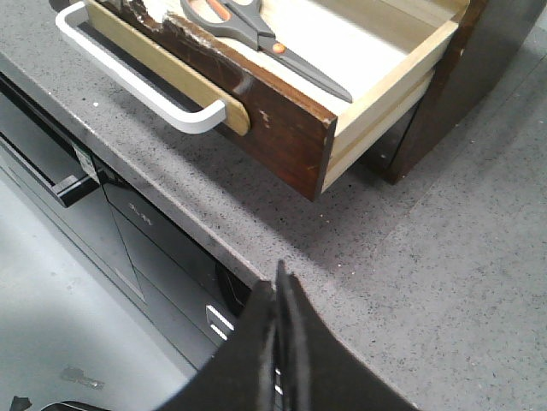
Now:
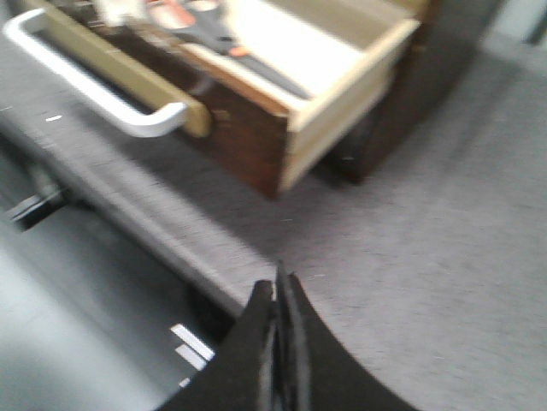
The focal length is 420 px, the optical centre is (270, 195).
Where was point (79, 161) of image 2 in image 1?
[121, 148]
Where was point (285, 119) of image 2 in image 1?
[328, 124]
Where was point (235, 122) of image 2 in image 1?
[276, 124]
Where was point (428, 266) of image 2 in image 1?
[461, 270]
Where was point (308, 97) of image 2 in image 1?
[348, 95]
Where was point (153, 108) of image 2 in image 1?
[196, 104]
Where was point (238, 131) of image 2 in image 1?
[279, 132]
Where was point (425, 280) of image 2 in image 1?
[457, 284]
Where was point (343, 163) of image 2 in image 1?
[378, 160]
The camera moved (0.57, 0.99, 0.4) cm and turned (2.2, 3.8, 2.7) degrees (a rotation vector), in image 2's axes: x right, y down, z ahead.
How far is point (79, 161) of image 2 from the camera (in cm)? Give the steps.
In image 1: (121, 148)
Lens distortion: small
Corrected for the turn = (121, 148) rotated by (-2.2, -3.8, -2.7) degrees = (88, 171)
Disparity in y = 171 - 161 = 10 px
Pixels from centre = 171 - 195 = -24 px
Depth = (focal length * move down - pixels from centre * move ahead) / disparity = (420 * 0.99 - (-24) * 0.4) / 10 = (415.8 - (-9.6)) / 10 = 425.4 / 10 = 42.5 cm
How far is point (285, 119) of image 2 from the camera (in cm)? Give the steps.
In image 1: (328, 124)
Lens distortion: small
Corrected for the turn = (328, 124) rotated by (-2.2, -3.8, -2.7) degrees = (297, 139)
Disparity in y = 139 - 119 = 20 px
Pixels from centre = 139 - 195 = -56 px
Depth = (focal length * move down - pixels from centre * move ahead) / disparity = (420 * 0.99 - (-56) * 0.4) / 20 = (415.8 - (-22.4)) / 20 = 438.2 / 20 = 21.9 cm
